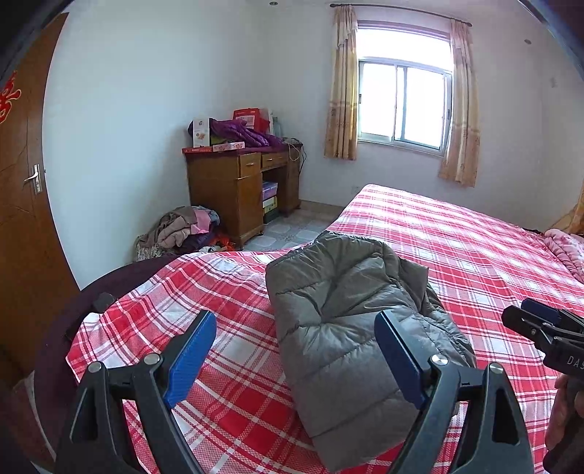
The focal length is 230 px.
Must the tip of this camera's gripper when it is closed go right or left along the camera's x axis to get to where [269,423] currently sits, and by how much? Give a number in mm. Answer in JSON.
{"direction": "left", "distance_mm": 30}

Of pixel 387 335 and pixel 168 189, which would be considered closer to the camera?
pixel 387 335

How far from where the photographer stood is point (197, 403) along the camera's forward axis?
219 millimetres

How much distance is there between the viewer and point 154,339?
30.6cm

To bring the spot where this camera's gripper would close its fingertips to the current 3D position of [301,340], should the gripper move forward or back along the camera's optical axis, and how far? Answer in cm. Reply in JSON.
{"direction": "forward", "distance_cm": 11.2}

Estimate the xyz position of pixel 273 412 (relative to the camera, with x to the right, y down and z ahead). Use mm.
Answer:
(-26, 197, 223)

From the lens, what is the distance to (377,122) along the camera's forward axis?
2011mm

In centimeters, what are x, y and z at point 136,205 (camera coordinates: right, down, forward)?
(-116.3, -33.4, 133.5)

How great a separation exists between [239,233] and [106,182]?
43.60 inches

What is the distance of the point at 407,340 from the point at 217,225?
1.805m

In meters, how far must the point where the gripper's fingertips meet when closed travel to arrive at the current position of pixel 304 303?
0.155

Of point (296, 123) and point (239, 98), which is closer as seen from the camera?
point (239, 98)

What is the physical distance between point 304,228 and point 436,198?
145.0 centimetres

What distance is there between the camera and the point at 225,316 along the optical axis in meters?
0.372

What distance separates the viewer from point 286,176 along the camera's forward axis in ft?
7.303

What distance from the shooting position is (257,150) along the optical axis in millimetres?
1623

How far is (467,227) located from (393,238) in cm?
57.8

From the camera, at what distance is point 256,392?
24.6 centimetres

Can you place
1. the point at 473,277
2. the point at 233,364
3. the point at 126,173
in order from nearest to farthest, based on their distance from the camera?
the point at 233,364 < the point at 473,277 < the point at 126,173

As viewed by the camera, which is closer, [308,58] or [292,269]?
[292,269]

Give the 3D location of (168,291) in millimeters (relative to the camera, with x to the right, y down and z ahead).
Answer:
(-264, 86, 412)

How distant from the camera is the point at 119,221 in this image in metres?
1.228

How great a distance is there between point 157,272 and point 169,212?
55.33 inches

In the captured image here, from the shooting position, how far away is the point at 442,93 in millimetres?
1524

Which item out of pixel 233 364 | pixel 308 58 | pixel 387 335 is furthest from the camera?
pixel 308 58

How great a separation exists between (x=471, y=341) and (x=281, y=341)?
1.244 feet

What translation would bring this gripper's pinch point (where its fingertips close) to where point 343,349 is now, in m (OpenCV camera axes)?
(0.052, 0.071, 0.090)
